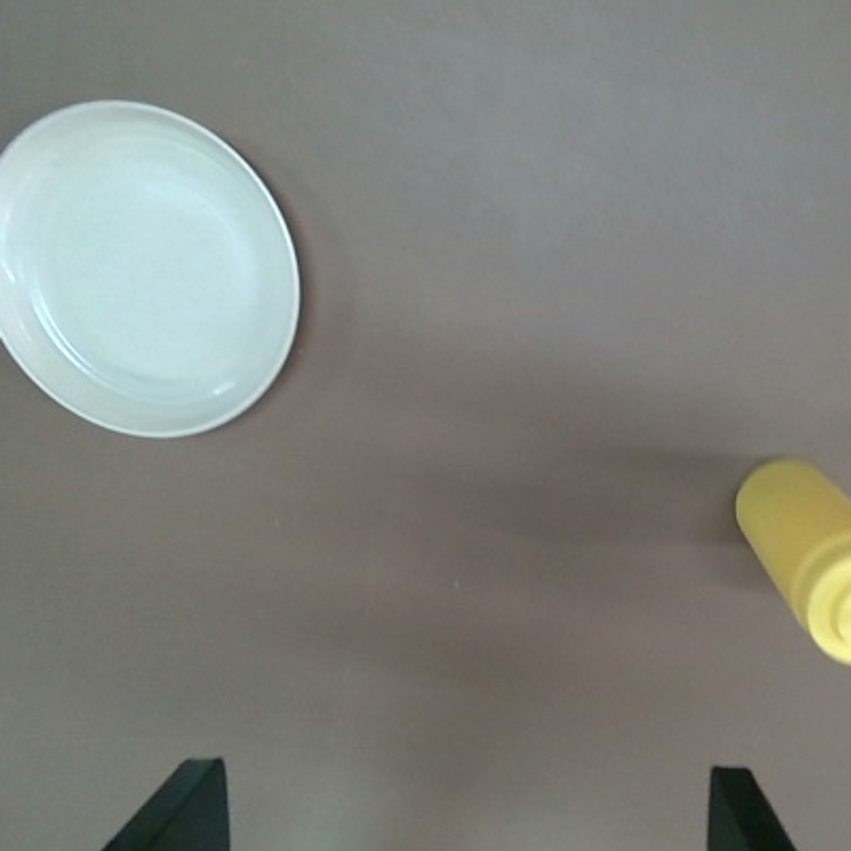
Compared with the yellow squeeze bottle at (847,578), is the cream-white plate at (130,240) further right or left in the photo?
left

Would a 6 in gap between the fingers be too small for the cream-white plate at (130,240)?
yes

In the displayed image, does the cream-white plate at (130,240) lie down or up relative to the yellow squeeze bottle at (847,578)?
up

